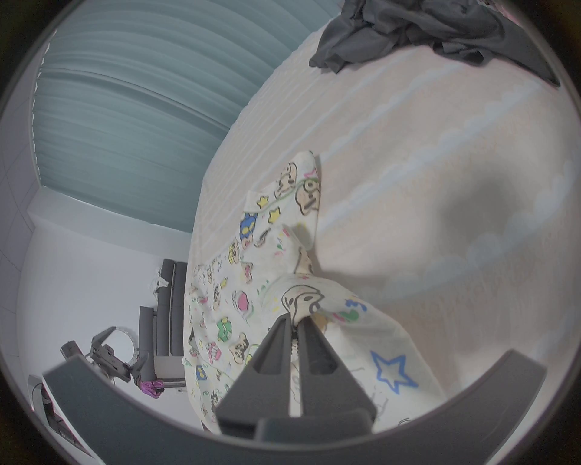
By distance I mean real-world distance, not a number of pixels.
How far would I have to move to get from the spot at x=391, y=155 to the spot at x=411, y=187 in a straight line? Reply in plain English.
In the real scene, the spot at x=391, y=155 and the spot at x=411, y=187 are separated by 3.7 centimeters, point to point.
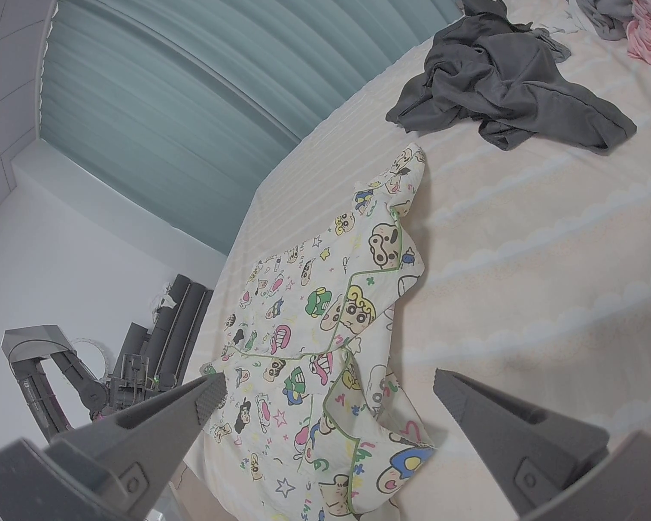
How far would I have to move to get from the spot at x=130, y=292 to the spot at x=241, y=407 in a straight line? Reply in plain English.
In the real scene, the spot at x=130, y=292 and the spot at x=241, y=407 are separated by 233.9 centimeters, point to point.
